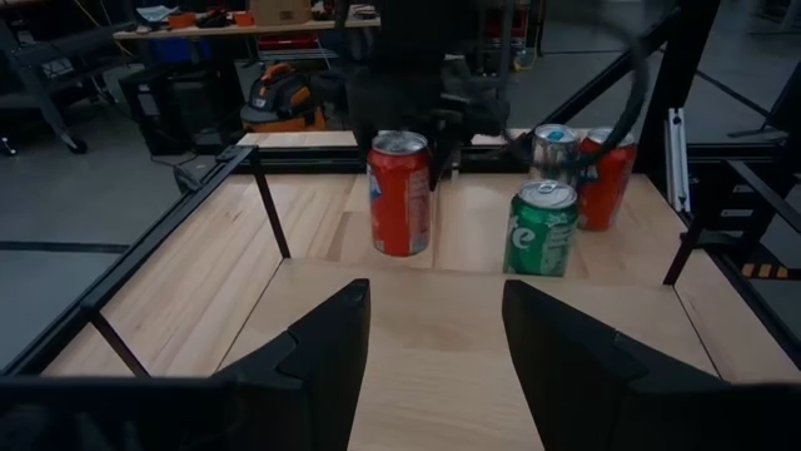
Question: If the arm picks up objects in order from the left of the image to the right, which does it grab first, the red can seen at (398, 155) or the silver-topped can seen at (555, 145)?
Answer: The red can.

Question: Turn this picture upside down. Is the red can seen at (398, 155) then on the right or left of the green can seen at (543, 212)?
Answer: Right.

Question: Suppose a fan blew on the green can seen at (543, 212) from the side that faces the centre of the picture. Which way would it get pushed, left or right?
Answer: Right.

